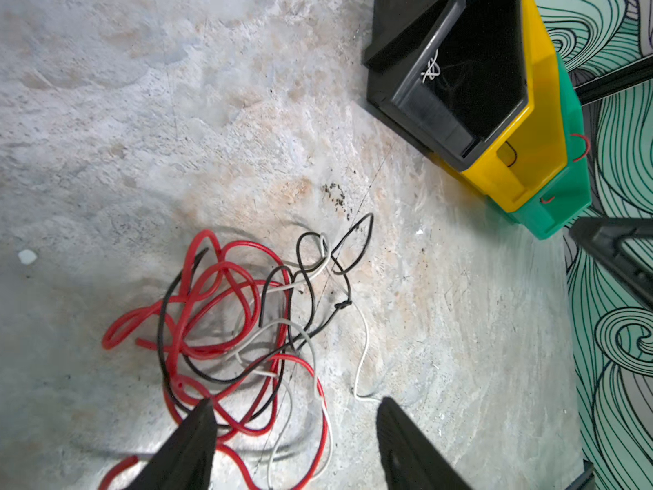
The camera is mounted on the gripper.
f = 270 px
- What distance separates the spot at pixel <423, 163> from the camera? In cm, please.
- 29.0 centimeters
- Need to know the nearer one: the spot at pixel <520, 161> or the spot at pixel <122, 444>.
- The spot at pixel <122, 444>
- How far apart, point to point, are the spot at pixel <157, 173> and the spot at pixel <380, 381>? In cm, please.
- 19.7 centimeters
